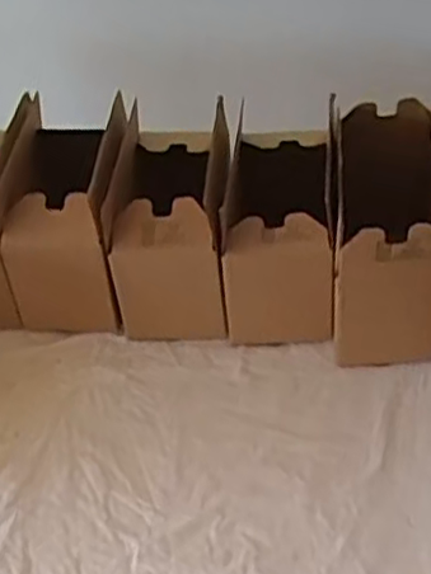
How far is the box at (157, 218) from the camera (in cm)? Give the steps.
Edge pixels: (135, 101), (129, 337)
Physical size ≈ 25.4 cm
Apparent size = √((135 - 129)² + (337 - 101)²) = 236 px
Focal length ≈ 810 px
Distance = focal length × physical size / apparent size = 810 × 25.4 / 236 = 87.2 cm
